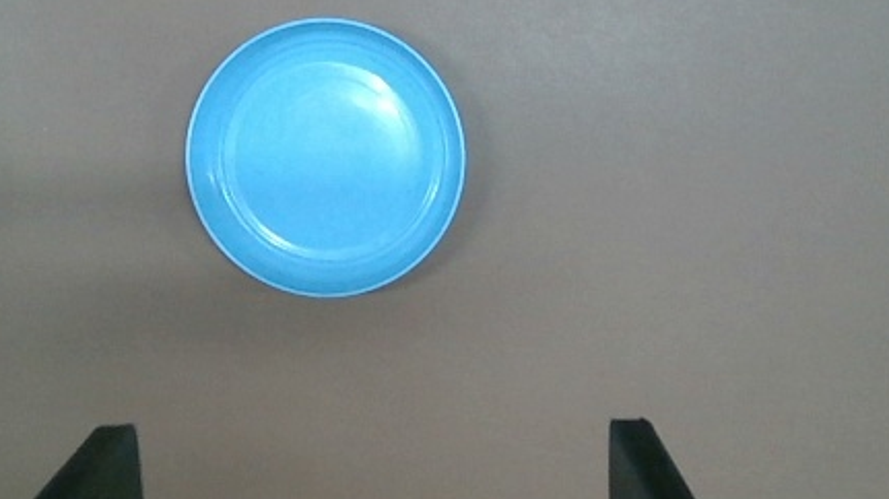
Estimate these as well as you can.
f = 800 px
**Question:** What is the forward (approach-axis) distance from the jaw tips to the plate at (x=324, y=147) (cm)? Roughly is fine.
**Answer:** 42

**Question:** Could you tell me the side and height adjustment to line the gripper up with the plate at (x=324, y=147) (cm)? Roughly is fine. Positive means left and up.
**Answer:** 6, 1

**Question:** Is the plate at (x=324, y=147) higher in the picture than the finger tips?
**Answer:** yes

